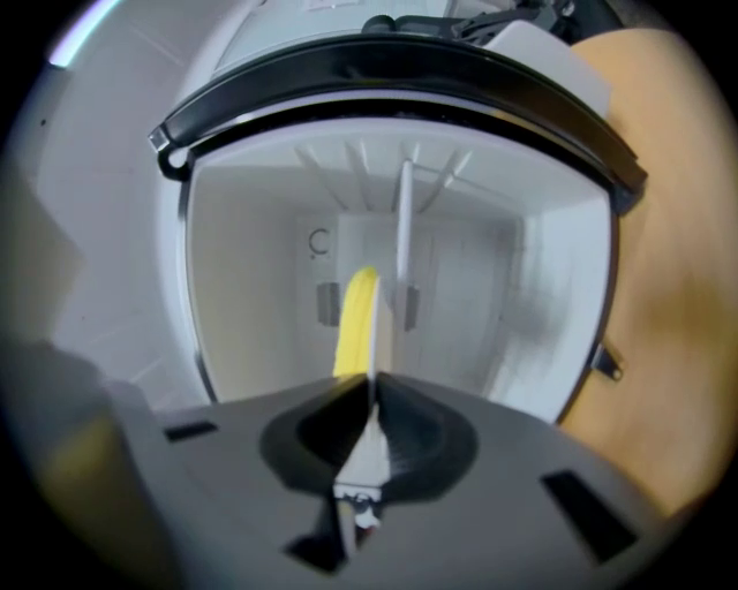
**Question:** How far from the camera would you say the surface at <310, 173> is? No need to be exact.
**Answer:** 14 centimeters

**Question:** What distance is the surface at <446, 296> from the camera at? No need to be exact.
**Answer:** 31 centimeters

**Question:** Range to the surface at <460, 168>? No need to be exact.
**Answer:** 12 centimeters

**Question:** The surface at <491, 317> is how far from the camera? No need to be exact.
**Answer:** 29 centimeters

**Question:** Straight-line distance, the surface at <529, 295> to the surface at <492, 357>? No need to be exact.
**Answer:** 14 centimeters

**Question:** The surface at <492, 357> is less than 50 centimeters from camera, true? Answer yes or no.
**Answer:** yes

